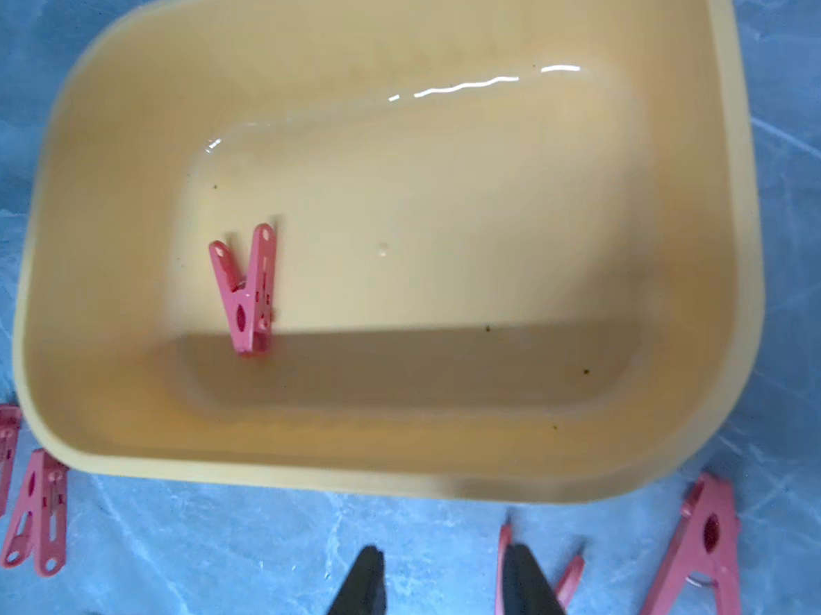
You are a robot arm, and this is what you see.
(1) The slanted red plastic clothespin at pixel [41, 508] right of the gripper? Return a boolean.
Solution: False
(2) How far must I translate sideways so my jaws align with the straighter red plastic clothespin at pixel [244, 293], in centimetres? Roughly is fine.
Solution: Left by 8 cm.
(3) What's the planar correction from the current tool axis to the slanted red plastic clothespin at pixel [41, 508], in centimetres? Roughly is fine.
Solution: Left by 19 cm and down by 10 cm.
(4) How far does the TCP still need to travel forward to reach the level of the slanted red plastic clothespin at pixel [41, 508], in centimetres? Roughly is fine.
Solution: 10 cm.
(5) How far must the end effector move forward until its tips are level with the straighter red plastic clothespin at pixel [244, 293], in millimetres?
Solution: 125 mm.
